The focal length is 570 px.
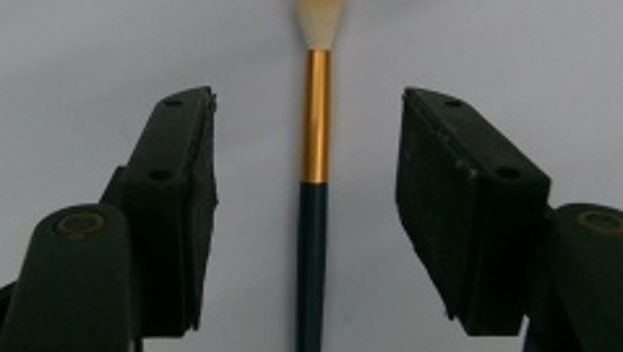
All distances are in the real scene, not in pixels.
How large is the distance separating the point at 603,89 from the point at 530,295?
0.324 feet

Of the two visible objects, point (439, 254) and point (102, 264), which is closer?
point (102, 264)

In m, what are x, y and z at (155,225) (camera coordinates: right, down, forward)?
(-0.021, 0.007, 0.076)

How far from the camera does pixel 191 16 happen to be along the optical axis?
14.5cm

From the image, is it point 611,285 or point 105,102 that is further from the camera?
point 105,102

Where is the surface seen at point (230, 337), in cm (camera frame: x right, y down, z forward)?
(-2.3, 4.5, 16.2)

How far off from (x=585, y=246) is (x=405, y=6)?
0.093 metres

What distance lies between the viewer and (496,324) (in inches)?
3.39

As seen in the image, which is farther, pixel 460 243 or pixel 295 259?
pixel 295 259

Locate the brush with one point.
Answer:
(311, 215)

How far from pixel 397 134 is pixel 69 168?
3.54 inches

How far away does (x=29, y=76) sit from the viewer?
145 millimetres

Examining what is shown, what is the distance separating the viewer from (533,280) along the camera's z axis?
0.263ft

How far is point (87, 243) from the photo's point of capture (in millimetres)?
68

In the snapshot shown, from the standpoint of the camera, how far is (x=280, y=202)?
0.511 ft

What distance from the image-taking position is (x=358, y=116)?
6.03 inches

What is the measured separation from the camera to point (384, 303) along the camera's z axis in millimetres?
163
